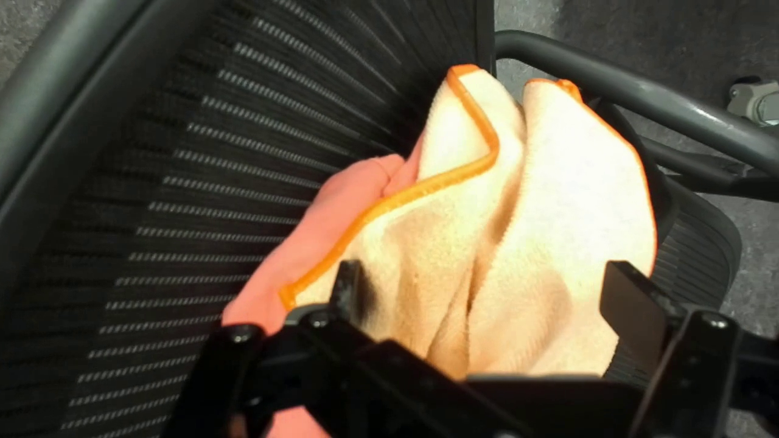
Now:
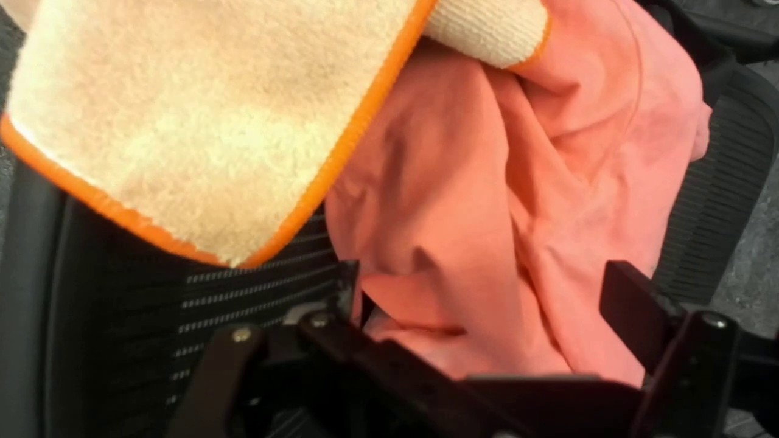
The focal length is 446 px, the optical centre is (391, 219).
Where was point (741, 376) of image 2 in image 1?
on the gripper
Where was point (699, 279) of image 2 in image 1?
hidden
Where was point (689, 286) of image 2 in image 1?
hidden
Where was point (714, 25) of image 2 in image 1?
[677, 157]
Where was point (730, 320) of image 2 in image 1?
on the gripper
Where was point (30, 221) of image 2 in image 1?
out of view
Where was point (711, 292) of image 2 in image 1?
hidden
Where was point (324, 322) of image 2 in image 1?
on the gripper
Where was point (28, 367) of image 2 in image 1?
out of view
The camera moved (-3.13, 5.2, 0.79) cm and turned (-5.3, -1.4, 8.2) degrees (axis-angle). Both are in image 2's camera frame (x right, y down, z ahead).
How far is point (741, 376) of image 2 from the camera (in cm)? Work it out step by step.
Match in image 1: it moves with the camera, so can't triangulate
Depth by eye ≈ 11.2 cm
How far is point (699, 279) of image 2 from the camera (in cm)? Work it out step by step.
Match in image 1: hidden, so can't triangulate
Depth by eye ≈ 68.3 cm
